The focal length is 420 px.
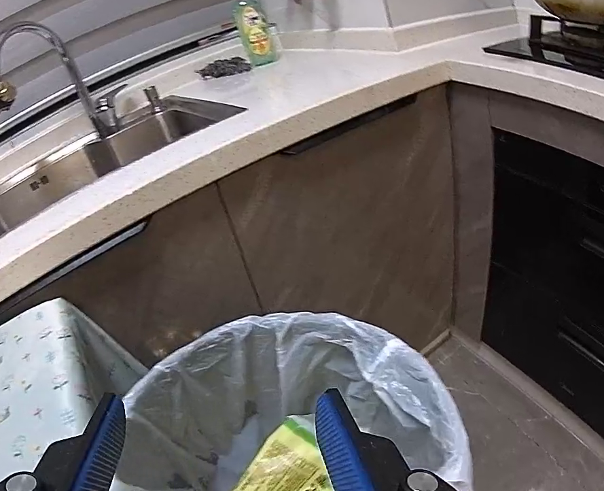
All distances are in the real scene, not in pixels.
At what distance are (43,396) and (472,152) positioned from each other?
2.753ft

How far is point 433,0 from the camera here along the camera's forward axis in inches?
32.77

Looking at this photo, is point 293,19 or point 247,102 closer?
point 247,102

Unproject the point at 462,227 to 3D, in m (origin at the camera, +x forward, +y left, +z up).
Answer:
(0.941, -0.378, 0.049)

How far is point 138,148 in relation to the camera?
2.958 ft

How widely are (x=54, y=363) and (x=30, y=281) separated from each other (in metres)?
0.16

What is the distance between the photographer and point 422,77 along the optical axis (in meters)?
0.70

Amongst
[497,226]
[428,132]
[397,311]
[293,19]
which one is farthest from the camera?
[293,19]

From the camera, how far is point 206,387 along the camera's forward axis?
1.127 ft

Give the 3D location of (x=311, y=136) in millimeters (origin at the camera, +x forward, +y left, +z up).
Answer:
(623, -18, 164)

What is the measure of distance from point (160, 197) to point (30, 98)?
2.217 ft

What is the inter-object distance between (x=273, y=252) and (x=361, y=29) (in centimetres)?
56.3

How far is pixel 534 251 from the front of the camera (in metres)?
0.79

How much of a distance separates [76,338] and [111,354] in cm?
10.3

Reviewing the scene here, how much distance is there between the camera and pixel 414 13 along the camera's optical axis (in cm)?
81.7

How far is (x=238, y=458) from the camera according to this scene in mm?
404

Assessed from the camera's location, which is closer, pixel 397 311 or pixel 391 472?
pixel 391 472

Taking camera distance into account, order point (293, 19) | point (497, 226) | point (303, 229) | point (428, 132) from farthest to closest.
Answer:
point (293, 19) > point (497, 226) > point (428, 132) > point (303, 229)

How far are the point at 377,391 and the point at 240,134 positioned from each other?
1.312ft

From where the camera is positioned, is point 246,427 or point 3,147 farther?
point 3,147

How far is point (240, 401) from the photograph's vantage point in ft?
1.24

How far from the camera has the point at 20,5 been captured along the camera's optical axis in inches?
29.27

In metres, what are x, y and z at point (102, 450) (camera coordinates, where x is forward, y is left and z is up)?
(0.084, 0.047, -0.049)
